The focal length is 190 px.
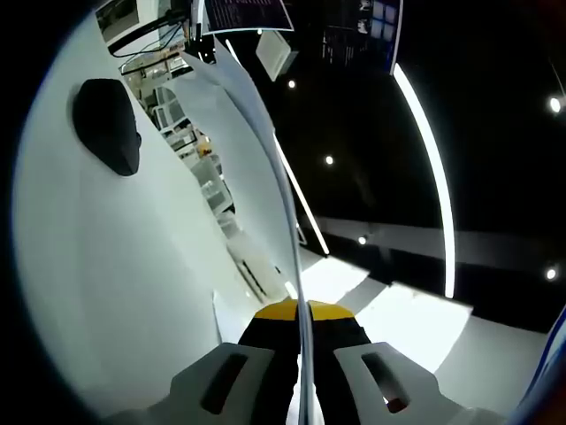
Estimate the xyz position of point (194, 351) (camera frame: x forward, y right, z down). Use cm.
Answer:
(10.2, -8.5, 11.1)

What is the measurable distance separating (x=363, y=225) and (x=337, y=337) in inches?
135.77

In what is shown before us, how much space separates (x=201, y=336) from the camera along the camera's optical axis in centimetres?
13.2

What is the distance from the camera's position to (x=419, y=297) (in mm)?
2482

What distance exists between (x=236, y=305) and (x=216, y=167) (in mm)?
1003

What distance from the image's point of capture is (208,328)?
0.526 feet

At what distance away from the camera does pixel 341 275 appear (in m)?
4.045

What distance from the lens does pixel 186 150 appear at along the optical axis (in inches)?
128.43

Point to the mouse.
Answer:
(107,127)

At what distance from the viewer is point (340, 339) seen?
65 millimetres

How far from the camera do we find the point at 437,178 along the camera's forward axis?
55.25 inches

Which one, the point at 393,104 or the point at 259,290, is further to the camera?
the point at 393,104

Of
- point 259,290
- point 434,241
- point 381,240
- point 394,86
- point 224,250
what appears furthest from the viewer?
point 381,240

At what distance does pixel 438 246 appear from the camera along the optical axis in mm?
2045

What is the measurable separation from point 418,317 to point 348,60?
3.185 m

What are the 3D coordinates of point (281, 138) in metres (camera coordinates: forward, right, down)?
(4.097, -0.410, -1.737)

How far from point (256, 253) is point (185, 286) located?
0.678 m

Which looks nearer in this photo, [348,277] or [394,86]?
[394,86]
